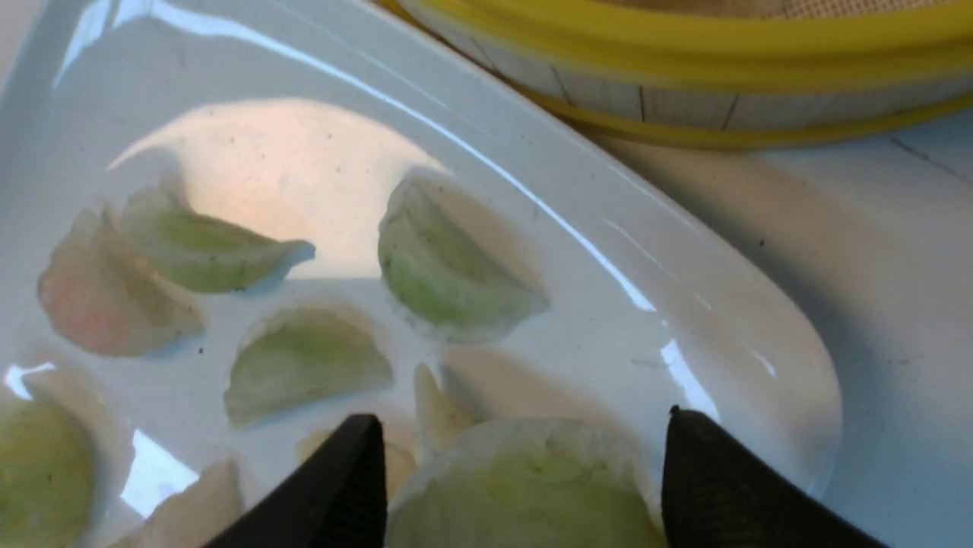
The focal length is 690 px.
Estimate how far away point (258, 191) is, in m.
0.197
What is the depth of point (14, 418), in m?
0.213
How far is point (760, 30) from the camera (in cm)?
12.0
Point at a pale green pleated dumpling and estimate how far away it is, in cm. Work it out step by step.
Position in the image: (467, 301)
Edge pixels: (382, 222), (505, 334)
Apparent span = √((505 − 382)² + (334 − 222)²) = 166 px
Physical span ≈ 4.5 cm
Distance = focal length × physical span / apparent span = 690 × 4.5 / 166 = 18.7 cm
